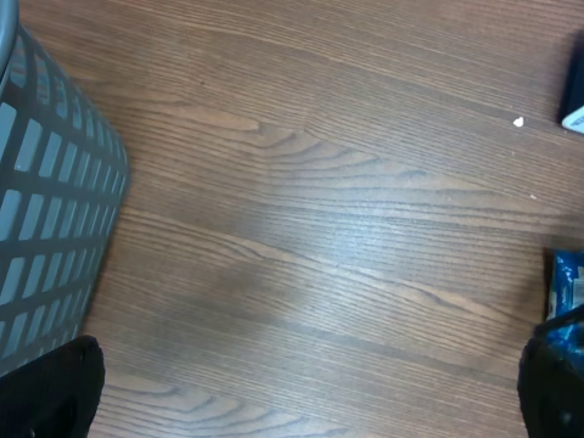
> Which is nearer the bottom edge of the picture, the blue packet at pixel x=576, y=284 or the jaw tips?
the jaw tips
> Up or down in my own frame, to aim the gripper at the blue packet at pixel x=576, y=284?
down
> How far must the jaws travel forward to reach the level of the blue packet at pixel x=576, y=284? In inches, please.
10.4 in
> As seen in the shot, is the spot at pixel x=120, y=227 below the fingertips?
no
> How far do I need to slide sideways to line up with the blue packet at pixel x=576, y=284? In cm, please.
27.8 cm right
